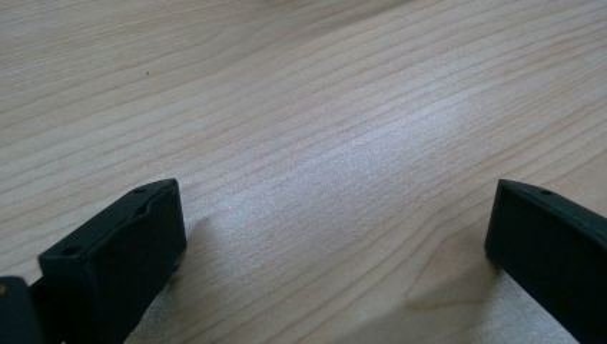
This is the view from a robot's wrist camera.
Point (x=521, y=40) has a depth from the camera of 0.136 metres.
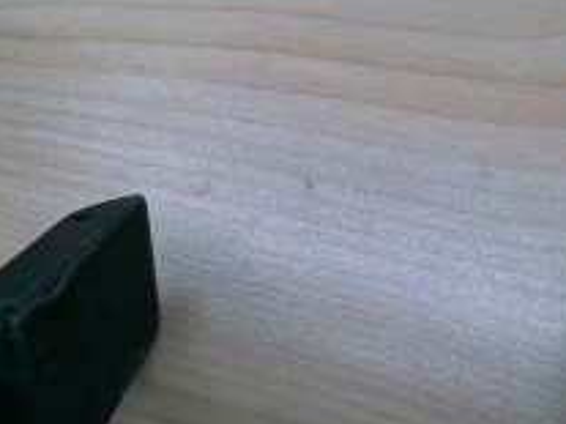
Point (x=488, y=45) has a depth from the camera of 0.123 metres.
